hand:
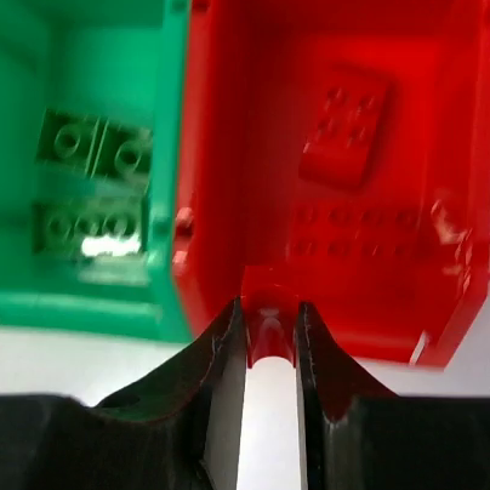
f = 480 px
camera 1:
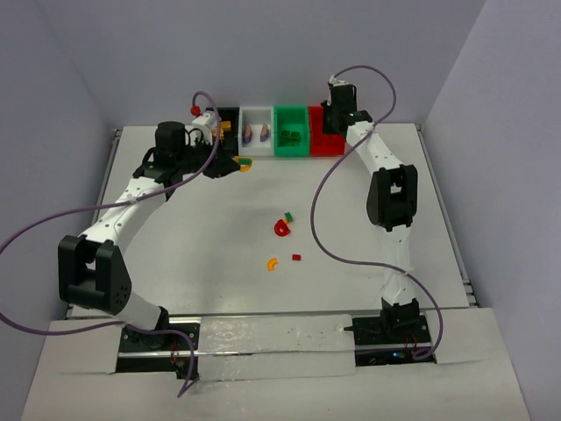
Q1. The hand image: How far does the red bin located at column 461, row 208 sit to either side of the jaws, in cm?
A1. 7 right

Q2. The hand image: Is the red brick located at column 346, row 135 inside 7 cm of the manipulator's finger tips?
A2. no

